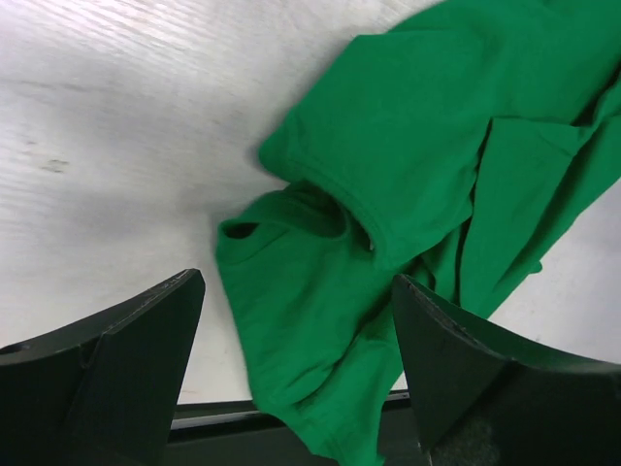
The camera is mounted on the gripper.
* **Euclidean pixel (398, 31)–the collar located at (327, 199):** 9.8 cm.
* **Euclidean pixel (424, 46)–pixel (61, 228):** 20.5 cm.
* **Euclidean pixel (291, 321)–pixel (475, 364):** 18.5 cm.
